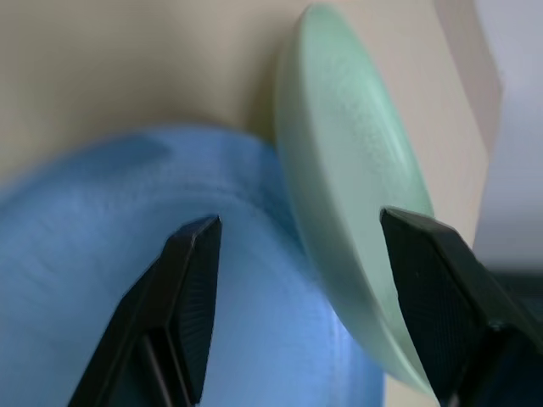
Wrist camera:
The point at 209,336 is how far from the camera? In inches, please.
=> It's 3.2 in away.
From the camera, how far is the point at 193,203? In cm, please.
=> Roughly 13.7 cm from the viewpoint.
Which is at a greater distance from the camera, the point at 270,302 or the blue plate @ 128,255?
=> My answer is the point at 270,302.
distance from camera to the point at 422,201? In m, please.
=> 0.249 m.
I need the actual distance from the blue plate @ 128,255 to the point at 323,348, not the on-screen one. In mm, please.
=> Somewhere around 117 mm.
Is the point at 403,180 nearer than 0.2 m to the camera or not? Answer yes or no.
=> no
